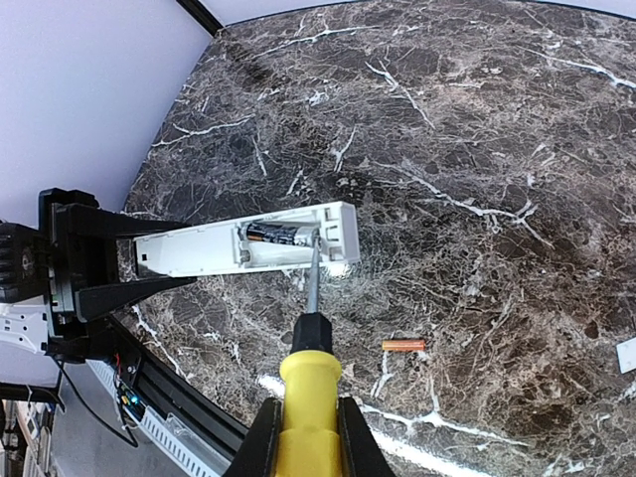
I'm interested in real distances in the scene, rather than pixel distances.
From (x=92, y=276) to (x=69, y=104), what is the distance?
554mm

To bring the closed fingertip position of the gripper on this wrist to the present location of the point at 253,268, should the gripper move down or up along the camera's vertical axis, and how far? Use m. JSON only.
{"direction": "up", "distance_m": 0.037}

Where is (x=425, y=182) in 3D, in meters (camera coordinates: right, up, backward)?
(0.133, 0.064, -0.367)

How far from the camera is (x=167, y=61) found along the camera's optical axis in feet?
2.283

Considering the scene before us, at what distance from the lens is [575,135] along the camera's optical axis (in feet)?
0.962

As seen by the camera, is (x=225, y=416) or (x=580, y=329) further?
(x=225, y=416)

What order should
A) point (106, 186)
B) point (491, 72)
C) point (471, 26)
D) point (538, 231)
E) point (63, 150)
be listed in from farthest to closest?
point (106, 186)
point (63, 150)
point (471, 26)
point (491, 72)
point (538, 231)

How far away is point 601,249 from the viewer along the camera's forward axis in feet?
0.832

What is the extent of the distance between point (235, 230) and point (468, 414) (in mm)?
276

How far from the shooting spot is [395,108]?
0.415 metres

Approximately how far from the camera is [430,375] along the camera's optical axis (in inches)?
11.93

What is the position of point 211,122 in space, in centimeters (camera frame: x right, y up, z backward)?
(-18.1, 21.7, -59.2)

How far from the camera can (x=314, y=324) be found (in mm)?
111

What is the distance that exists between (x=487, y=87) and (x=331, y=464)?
0.443m

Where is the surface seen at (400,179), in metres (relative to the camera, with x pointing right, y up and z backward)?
(0.107, 0.070, -0.383)

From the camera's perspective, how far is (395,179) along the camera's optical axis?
0.386 meters

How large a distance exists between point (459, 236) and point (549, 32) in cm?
34.2

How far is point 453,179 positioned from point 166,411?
50.4 centimetres

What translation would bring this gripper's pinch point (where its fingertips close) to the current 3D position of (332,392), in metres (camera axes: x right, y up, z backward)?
(0.006, 0.009, 0.005)

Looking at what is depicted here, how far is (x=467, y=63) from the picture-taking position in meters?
0.384

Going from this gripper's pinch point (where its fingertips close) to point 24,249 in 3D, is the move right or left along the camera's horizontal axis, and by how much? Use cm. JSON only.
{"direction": "left", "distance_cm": 13.4}

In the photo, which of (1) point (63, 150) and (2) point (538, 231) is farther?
(1) point (63, 150)

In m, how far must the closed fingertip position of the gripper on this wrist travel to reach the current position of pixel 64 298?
0.175

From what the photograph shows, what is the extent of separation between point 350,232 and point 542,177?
28.0 centimetres

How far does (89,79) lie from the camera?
55.5cm

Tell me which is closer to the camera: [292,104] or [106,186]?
[292,104]

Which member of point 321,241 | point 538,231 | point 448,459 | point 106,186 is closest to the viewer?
point 321,241
